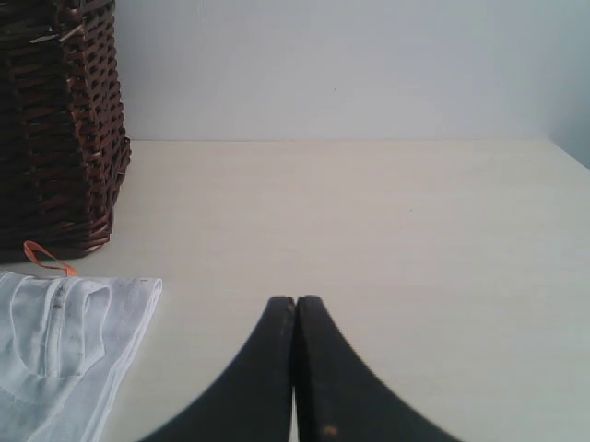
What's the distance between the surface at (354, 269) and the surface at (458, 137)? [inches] 14.3 inches
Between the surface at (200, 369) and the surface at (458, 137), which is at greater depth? the surface at (458, 137)
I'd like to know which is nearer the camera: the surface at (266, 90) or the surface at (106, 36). the surface at (106, 36)
